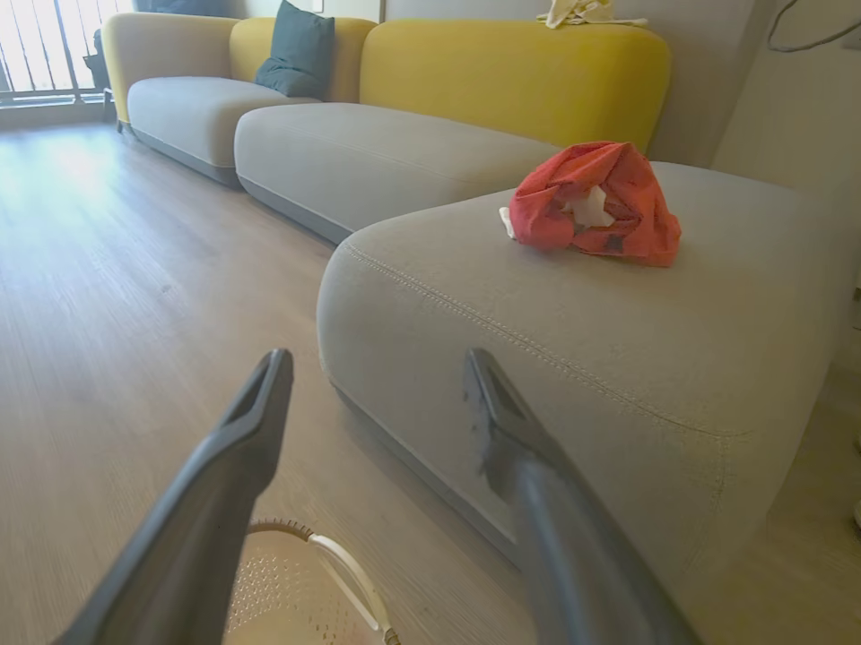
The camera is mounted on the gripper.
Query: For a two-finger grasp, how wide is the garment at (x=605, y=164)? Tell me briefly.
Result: roughly 12.4 centimeters
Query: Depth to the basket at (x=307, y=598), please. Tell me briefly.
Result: The camera is 47.2 centimeters from the basket at (x=307, y=598).
